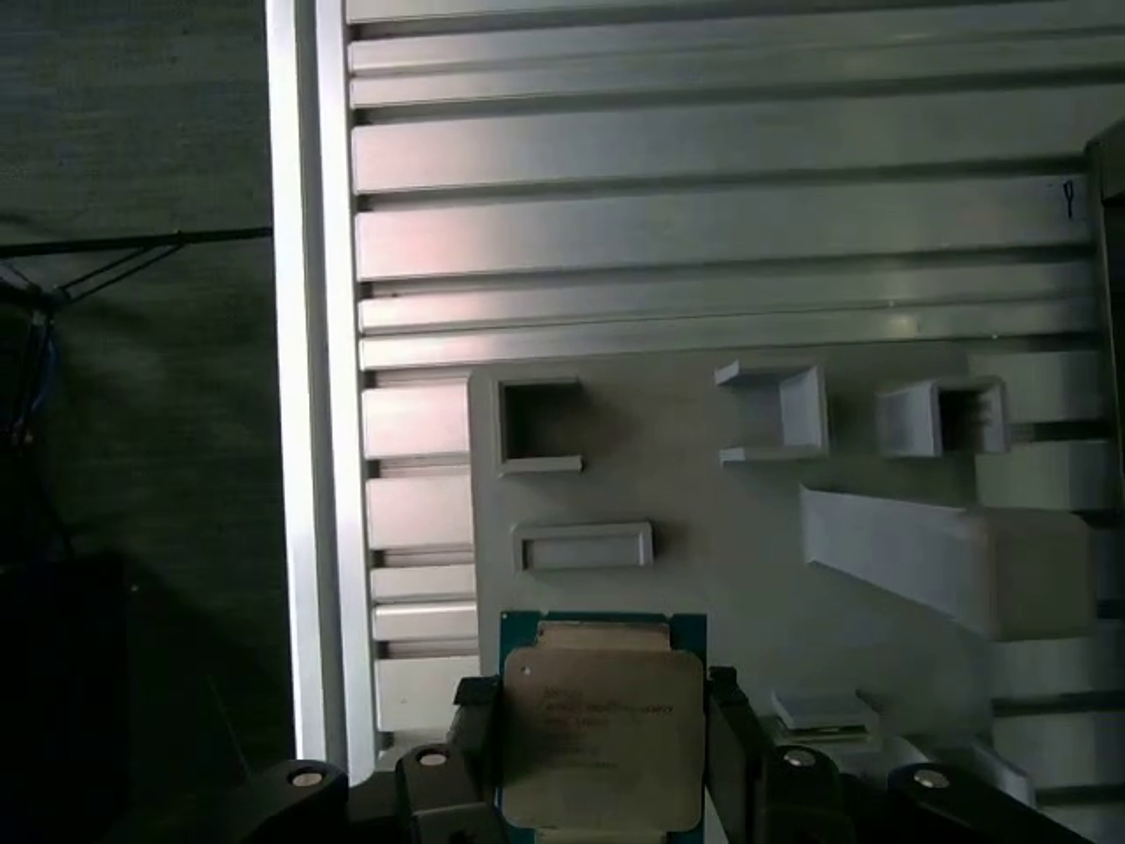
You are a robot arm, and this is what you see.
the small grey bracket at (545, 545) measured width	2 cm
